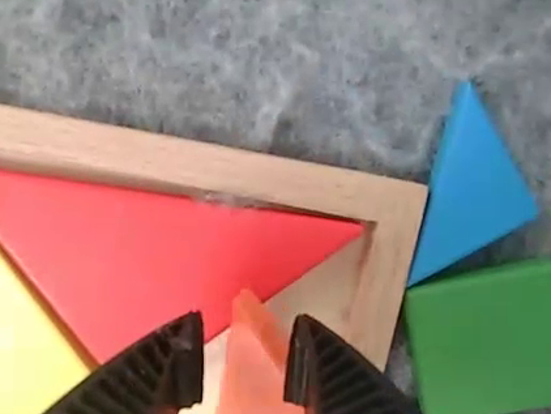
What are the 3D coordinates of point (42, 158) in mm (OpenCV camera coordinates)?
(-53, -11, 133)

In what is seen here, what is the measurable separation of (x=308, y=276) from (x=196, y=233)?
0.030m

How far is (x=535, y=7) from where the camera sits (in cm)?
14.2

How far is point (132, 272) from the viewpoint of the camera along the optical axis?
0.445ft

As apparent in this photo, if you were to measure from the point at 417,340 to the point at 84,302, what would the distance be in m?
0.080

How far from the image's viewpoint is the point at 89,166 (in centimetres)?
13.3

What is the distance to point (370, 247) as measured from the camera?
0.140 m

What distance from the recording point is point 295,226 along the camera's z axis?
13.6 cm

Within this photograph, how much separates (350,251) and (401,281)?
0.014 m

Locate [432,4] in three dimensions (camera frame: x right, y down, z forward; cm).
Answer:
(3.6, -4.6, 14.1)

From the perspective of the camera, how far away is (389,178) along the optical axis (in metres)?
0.139

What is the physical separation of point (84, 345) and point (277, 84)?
3.03 inches

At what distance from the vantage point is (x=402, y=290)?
0.468 feet

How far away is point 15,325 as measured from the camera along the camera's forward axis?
0.135 m
